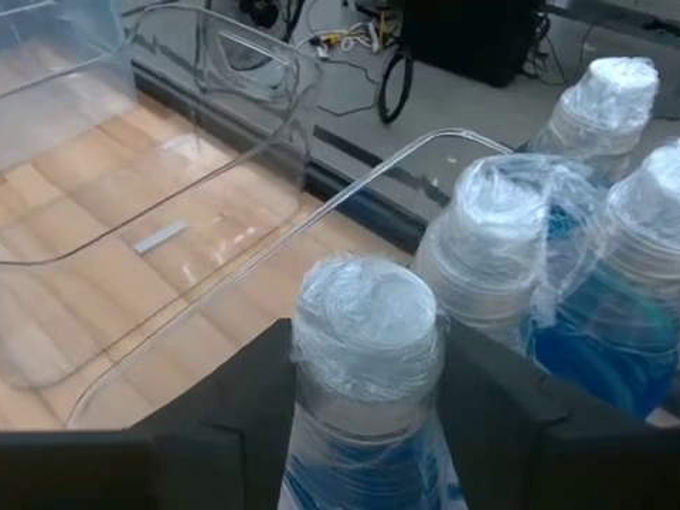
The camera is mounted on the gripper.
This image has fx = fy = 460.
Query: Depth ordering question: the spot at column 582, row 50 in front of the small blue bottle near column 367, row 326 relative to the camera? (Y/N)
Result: N
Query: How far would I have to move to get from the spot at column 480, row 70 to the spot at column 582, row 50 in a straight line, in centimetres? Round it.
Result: About 53 centimetres, straight-line.
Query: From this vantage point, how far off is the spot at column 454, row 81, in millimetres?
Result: It's about 2238 millimetres away.
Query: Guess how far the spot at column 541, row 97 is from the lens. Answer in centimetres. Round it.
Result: It's 216 centimetres away.
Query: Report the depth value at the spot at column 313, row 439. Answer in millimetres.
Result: The spot at column 313, row 439 sits about 101 millimetres away.
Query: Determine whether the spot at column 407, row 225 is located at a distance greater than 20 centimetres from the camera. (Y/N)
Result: Y
